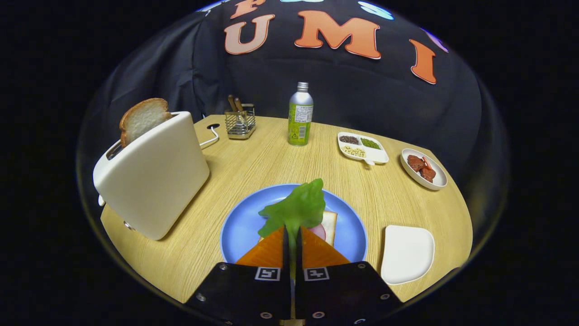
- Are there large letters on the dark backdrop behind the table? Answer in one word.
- Yes
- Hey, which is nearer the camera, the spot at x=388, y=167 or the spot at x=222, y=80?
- the spot at x=388, y=167
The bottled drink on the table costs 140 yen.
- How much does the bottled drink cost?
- 140 yen
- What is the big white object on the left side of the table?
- It is a toaster with a slice of bread sticking out of the top.
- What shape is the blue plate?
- Round
